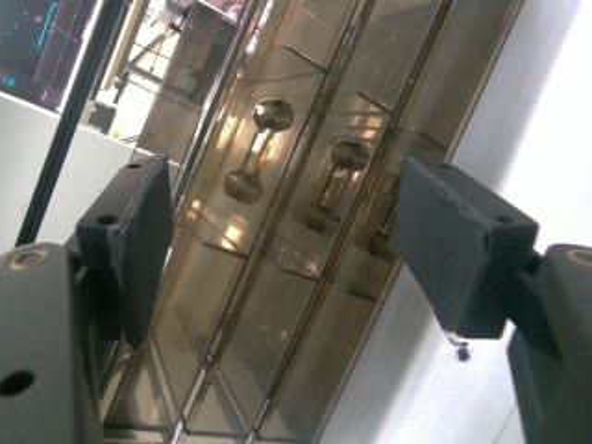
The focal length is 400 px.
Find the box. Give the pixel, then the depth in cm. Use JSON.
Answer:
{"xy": [274, 202], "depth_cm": 14.1}

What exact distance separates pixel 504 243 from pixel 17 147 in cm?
129.3

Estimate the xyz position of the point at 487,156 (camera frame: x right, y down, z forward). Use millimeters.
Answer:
(75, -26, 165)

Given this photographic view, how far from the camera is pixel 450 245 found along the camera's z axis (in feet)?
0.309

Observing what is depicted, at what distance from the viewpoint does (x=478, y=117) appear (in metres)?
0.174

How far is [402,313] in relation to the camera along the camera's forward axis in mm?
174

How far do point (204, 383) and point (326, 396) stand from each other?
0.194 ft

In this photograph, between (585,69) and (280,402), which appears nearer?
(585,69)

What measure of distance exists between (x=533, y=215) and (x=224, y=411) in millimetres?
134

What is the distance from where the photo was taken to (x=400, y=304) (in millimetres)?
175

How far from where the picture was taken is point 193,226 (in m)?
0.130

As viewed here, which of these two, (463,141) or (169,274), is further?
(463,141)

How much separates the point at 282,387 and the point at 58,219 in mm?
1316

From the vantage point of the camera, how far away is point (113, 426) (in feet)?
0.442

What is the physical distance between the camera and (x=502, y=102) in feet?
0.547

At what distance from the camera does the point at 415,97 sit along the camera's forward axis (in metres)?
0.159

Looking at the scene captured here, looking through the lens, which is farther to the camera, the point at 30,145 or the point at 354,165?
the point at 30,145

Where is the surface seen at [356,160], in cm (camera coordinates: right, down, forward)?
(2.2, -2.3, 15.3)
